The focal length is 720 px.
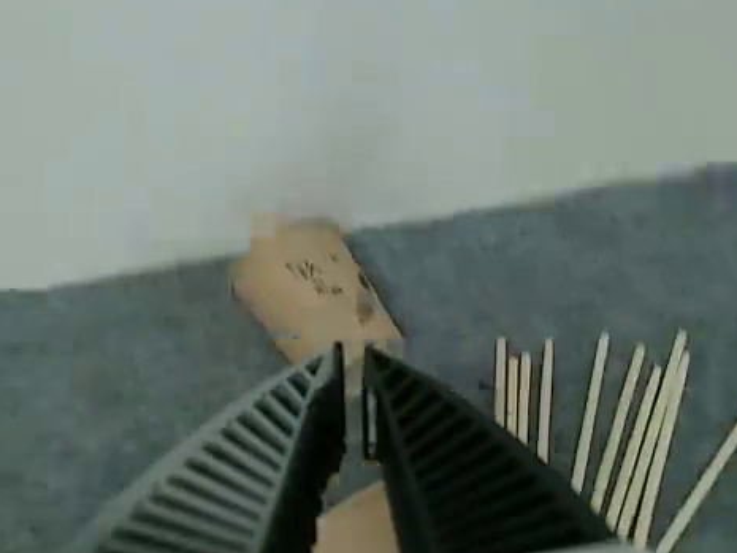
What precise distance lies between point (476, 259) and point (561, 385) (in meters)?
0.090

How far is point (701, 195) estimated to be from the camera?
1.554 feet

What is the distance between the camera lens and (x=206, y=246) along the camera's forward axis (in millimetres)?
460

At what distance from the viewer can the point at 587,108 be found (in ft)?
1.481

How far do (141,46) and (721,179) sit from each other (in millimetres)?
380

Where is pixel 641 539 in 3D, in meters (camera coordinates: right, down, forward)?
(0.122, 0.117, 0.328)

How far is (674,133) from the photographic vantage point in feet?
1.568

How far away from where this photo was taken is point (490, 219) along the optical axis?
444 millimetres

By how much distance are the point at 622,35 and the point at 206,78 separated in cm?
23.8

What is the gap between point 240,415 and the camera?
108 mm

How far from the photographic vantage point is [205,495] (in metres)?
0.092

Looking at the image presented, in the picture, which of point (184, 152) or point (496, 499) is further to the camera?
point (184, 152)

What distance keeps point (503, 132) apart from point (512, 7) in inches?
3.62

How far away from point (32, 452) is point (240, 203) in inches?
7.43

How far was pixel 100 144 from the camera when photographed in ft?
1.352

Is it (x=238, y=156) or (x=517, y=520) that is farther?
(x=238, y=156)

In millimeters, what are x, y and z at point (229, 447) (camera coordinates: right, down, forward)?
(-19, 23, 100)

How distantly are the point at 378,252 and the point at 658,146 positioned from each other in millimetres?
216

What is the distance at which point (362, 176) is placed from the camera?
463 mm

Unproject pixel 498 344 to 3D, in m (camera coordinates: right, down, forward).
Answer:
(0.070, 0.036, 0.388)

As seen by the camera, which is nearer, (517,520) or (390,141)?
(517,520)
